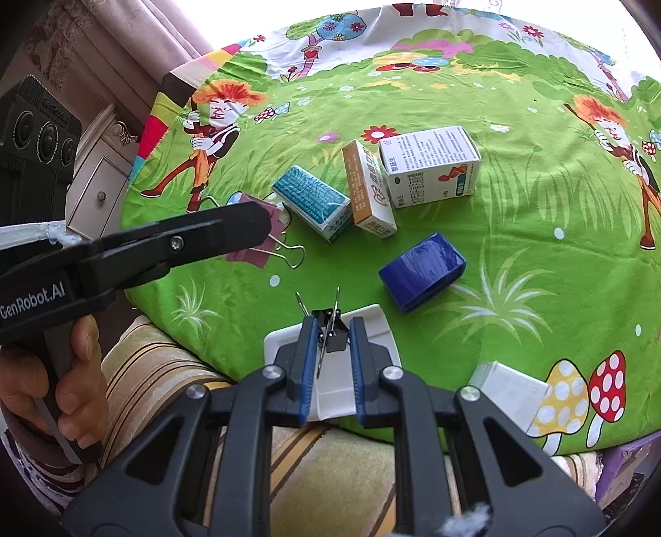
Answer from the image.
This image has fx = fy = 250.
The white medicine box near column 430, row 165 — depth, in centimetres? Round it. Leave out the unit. 15
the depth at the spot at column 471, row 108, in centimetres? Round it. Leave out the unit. 21
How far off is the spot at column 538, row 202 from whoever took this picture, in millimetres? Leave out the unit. 153
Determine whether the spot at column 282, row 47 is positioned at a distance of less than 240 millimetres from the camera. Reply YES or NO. NO
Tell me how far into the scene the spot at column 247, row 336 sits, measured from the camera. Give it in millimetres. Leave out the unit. 188
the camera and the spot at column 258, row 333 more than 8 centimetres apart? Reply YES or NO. YES
